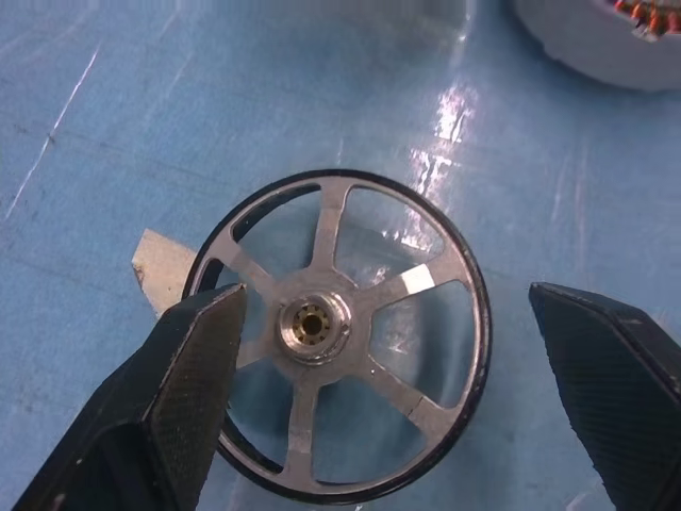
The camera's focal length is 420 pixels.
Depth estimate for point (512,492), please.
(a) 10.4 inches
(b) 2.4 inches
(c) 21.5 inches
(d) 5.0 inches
d
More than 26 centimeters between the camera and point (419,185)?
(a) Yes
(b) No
b
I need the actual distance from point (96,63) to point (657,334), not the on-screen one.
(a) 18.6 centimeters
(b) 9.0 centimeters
a
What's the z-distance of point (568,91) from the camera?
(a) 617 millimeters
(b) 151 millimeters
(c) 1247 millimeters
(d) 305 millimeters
b
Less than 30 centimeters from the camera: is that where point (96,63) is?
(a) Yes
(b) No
a
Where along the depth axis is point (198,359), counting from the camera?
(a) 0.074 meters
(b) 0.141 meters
a
